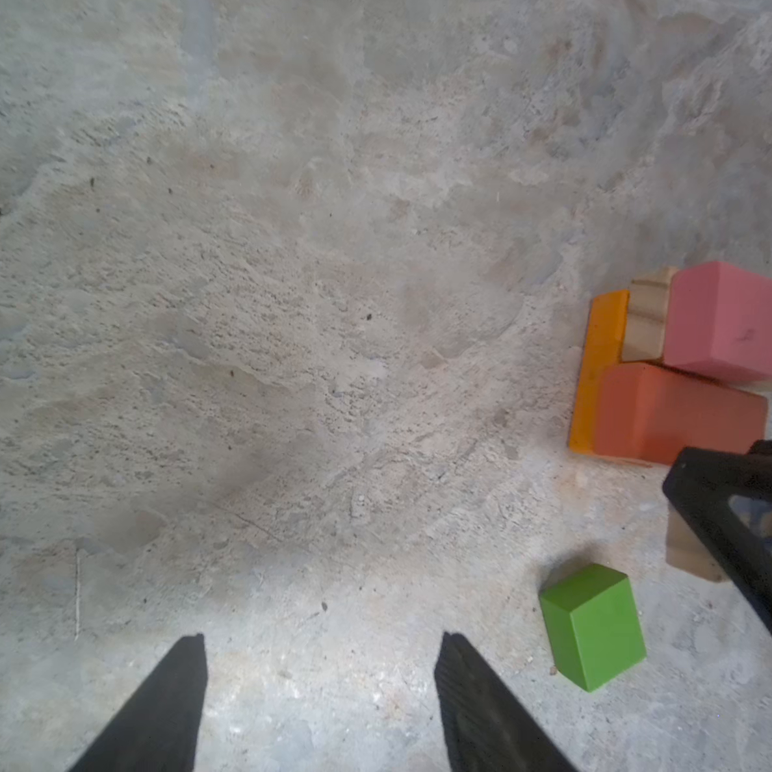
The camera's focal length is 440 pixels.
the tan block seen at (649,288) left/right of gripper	Right
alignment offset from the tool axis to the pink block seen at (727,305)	Right: 0.125 m, then up: 0.054 m
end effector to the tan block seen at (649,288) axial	0.092 m
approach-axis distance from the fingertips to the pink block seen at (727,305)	0.069 m
